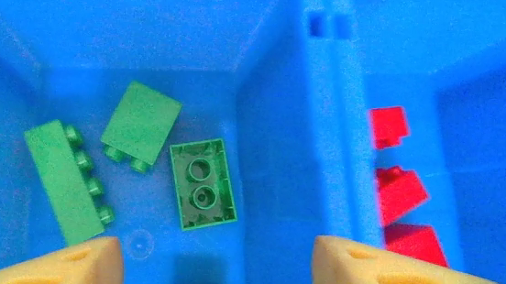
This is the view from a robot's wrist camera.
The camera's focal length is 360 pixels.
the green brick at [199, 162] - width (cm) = 3.2
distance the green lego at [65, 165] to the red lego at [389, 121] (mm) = 189
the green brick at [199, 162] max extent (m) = 0.048
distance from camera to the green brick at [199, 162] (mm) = 212
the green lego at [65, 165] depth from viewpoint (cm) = 18.5
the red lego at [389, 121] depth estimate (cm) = 22.1
